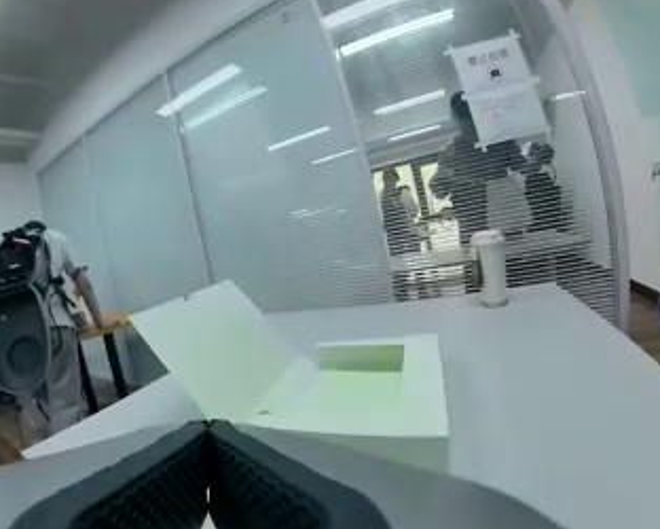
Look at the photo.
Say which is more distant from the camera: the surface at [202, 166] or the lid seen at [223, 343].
The surface at [202, 166].
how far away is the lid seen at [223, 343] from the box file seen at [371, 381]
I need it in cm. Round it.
29 cm.
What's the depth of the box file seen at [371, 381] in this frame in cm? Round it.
61 cm.
